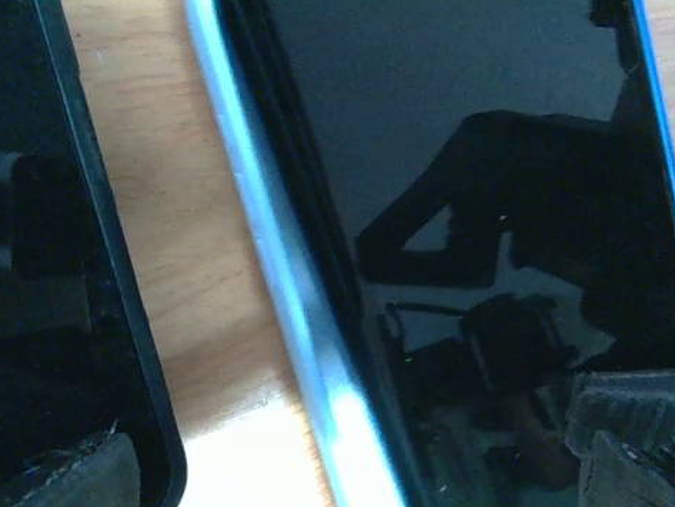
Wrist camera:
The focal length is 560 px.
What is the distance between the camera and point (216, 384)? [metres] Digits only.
0.121

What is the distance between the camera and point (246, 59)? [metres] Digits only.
0.112

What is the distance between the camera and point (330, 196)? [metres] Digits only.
0.115

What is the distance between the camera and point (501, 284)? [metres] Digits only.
0.107

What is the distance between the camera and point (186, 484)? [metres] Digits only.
0.110

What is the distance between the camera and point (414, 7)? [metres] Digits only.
0.100

